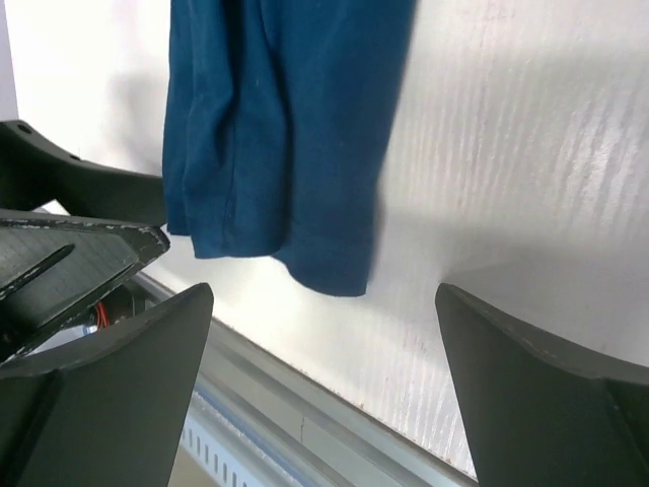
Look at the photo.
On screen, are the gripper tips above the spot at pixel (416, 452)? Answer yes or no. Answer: yes
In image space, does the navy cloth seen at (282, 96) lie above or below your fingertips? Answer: above
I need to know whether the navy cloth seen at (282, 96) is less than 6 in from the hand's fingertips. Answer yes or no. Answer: yes
